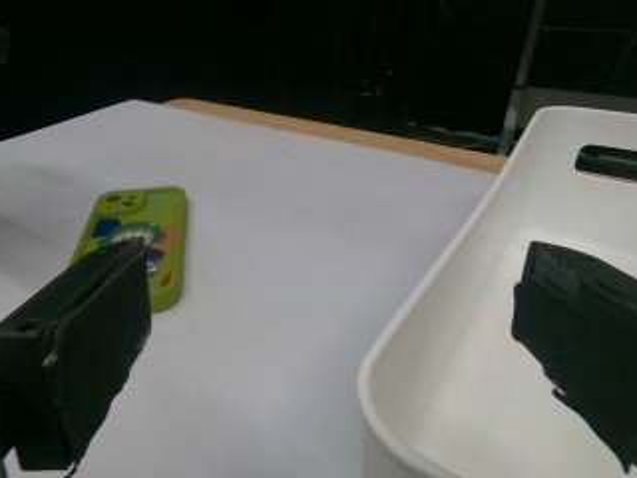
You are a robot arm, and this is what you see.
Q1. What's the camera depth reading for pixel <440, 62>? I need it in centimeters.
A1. Relative to the camera, pixel <440, 62> sits at a depth of 206.0 centimetres.

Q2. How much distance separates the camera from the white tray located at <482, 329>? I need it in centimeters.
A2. Along the camera's viewing axis, the white tray located at <482, 329> is 24.8 centimetres out.

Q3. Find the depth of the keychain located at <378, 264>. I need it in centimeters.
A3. I can't spot any keychain.

